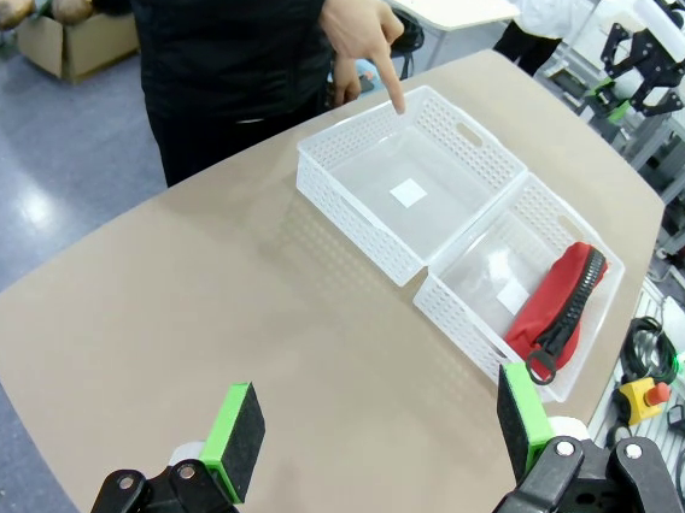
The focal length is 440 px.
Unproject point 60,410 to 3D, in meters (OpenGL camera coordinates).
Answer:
(-0.275, -0.150, -0.348)

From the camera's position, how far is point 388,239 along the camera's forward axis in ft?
1.585

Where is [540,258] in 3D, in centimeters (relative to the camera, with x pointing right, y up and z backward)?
(30.5, -0.2, -62.6)

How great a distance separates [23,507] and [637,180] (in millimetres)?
1892

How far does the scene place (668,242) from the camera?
221.1 centimetres

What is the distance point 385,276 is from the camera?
534mm

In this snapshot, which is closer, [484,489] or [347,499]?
[347,499]

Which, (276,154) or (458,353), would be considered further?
(276,154)

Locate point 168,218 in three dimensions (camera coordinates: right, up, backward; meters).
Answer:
(-0.209, 0.046, -0.496)

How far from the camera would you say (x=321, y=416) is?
0.422 m

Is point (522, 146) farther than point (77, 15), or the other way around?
point (77, 15)

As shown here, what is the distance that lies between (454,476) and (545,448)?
39.2 centimetres

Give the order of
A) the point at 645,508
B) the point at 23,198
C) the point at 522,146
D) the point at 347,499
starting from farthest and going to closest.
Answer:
1. the point at 23,198
2. the point at 522,146
3. the point at 347,499
4. the point at 645,508

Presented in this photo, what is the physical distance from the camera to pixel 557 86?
124.49 inches

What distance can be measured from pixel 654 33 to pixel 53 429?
711 mm

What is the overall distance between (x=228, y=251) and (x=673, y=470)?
93.5 cm

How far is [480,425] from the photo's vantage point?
0.459 meters

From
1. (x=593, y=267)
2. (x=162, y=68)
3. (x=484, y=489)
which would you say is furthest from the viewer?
(x=162, y=68)

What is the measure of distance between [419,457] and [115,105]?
200.7cm

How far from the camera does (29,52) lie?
1739mm

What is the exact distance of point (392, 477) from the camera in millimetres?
404

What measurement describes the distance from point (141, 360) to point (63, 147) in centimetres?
168.1

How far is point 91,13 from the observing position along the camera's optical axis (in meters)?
1.545
